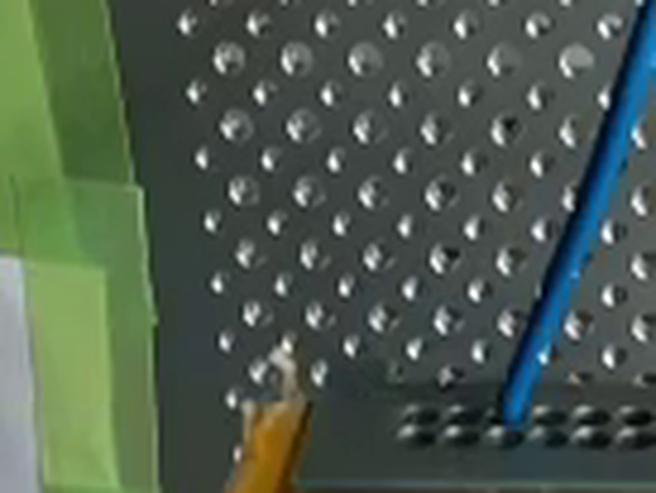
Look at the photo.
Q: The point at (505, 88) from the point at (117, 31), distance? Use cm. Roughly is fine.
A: 11 cm
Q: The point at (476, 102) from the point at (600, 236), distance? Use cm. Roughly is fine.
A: 5 cm
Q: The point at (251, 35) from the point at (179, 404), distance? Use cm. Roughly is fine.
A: 12 cm
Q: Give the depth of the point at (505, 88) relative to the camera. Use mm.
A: 400 mm
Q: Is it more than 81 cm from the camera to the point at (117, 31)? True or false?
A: False
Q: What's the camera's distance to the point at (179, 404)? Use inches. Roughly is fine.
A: 18 in
